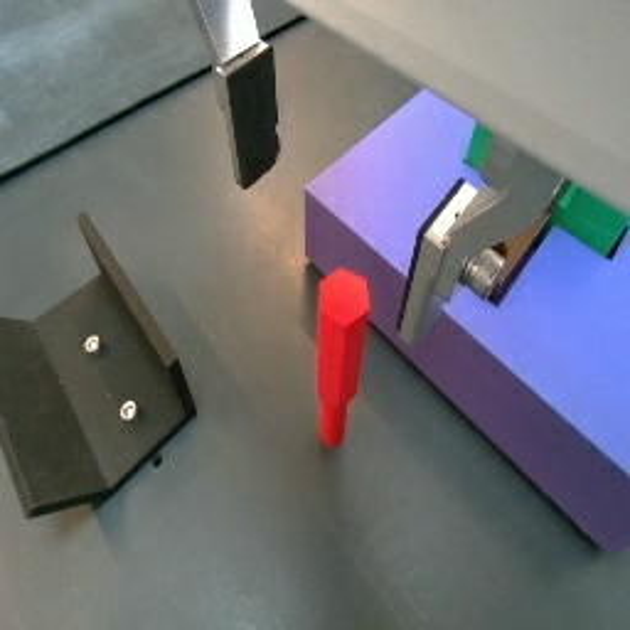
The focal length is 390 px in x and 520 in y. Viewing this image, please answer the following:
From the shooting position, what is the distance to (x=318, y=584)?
0.197 m

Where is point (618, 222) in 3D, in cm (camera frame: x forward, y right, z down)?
(22.0, 18.0, -4.0)

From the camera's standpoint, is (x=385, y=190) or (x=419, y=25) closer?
(x=419, y=25)

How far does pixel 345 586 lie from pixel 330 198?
0.569 feet

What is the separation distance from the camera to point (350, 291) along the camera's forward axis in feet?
0.518

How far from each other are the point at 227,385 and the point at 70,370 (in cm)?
10.3

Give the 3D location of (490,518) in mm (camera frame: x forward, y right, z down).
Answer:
(212, 102, 85)

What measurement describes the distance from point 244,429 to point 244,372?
3.1 cm

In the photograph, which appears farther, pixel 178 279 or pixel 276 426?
pixel 178 279

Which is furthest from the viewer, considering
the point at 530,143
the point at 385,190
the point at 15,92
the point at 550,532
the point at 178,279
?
the point at 15,92

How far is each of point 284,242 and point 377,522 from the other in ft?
0.570

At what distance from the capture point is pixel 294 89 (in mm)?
418

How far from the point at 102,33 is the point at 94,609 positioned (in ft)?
1.276

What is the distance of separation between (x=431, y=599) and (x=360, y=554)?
0.127ft

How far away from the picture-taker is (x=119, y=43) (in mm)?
390

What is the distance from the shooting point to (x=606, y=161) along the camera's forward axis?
5.6 centimetres

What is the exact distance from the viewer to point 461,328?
20.9 cm

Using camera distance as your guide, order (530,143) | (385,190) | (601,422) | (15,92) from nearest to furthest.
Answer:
(530,143)
(601,422)
(385,190)
(15,92)

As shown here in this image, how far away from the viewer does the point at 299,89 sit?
0.418 meters

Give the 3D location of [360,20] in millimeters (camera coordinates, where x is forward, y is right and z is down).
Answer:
(76, 10, -44)

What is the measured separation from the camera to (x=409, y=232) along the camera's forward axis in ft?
0.788

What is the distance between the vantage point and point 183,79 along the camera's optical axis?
42.2 centimetres

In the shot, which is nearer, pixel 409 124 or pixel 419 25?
pixel 419 25
